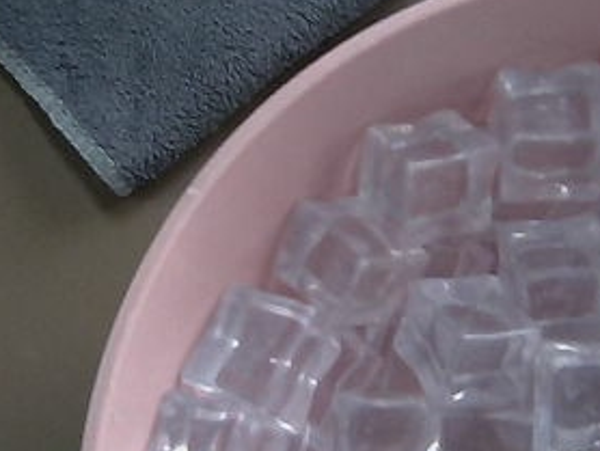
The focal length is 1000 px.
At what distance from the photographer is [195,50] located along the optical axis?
0.284 meters

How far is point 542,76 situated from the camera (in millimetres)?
206

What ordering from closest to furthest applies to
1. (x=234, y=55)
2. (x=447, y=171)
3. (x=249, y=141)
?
1. (x=249, y=141)
2. (x=447, y=171)
3. (x=234, y=55)

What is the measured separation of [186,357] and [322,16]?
4.80 inches

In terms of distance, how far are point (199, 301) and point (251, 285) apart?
0.016 m

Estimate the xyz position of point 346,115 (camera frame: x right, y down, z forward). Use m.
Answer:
(0.009, -0.022, 0.198)

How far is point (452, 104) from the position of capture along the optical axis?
0.210 m

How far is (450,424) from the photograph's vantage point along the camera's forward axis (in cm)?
20.9

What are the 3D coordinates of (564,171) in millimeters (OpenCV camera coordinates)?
(55, -11, 209)

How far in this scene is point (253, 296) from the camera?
0.207m

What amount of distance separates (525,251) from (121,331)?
88 mm

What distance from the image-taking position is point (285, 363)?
207mm

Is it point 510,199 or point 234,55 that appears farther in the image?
point 234,55

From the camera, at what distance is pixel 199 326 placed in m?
0.202

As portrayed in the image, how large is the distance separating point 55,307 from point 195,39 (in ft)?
0.284

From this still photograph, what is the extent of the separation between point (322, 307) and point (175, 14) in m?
0.119

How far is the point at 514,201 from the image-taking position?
0.693 ft

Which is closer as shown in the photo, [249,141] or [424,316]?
[249,141]

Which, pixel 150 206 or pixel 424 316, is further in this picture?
pixel 150 206

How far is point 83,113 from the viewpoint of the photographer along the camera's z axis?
285mm

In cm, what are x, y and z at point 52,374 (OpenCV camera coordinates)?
(-7.0, 4.2, 28.1)

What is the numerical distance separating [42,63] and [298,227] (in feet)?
0.395

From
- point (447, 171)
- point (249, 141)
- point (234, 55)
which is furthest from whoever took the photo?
point (234, 55)
